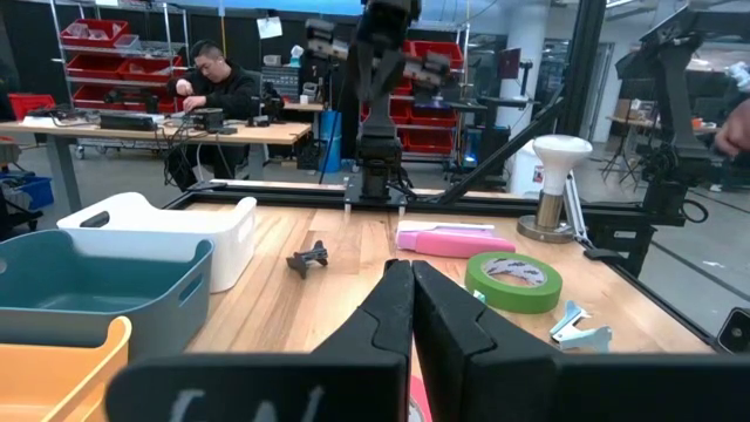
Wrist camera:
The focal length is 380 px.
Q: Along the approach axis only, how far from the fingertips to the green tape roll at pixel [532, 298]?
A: Ignoring sideways offset, the green tape roll at pixel [532, 298] is ahead of the fingertips along the tool axis by 11.3 inches.
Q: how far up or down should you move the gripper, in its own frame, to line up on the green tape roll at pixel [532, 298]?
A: For the arm to point straight at the green tape roll at pixel [532, 298], its up/down shift in the gripper's own frame is 7.4 inches down.
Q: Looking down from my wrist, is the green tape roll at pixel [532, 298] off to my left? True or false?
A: false
